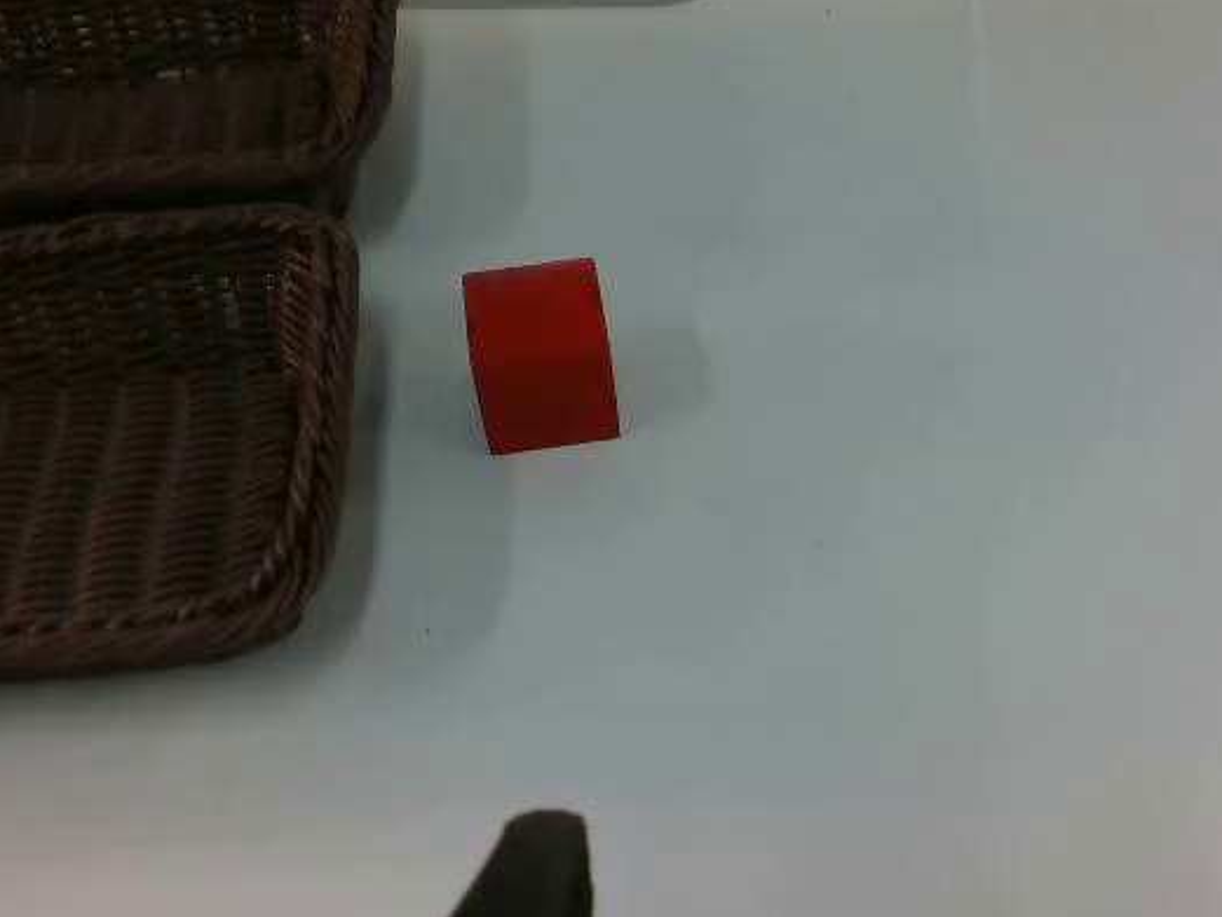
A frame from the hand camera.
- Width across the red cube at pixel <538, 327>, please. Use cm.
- 5cm
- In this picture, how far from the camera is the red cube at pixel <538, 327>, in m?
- 0.50m
